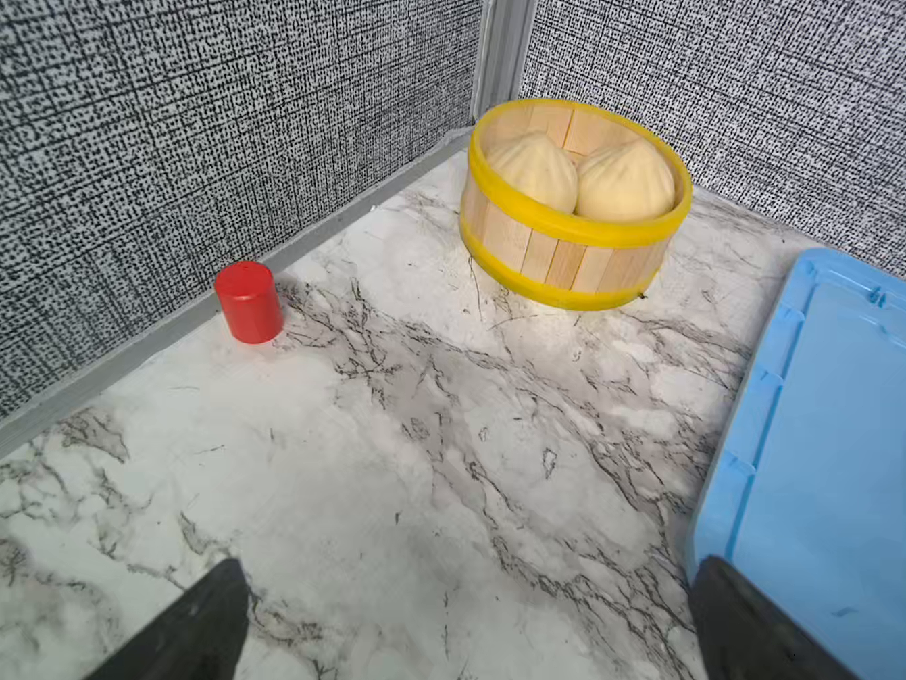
is the robot's hand on the left or right of the red cup in this shot?
right
Could you check if the blue lid is to the left or right of the red cup in this image?
right
Taking the yellow steamer basket at (571,262) as the fixed target, in which direction, right or left, must the red cup travel within the frame?
right
Where is the blue lid vertically in the frame compared to the yellow steamer basket at (571,262), up or down?
down
For reaching the blue lid, does the red cup go up or down in the picture?
down
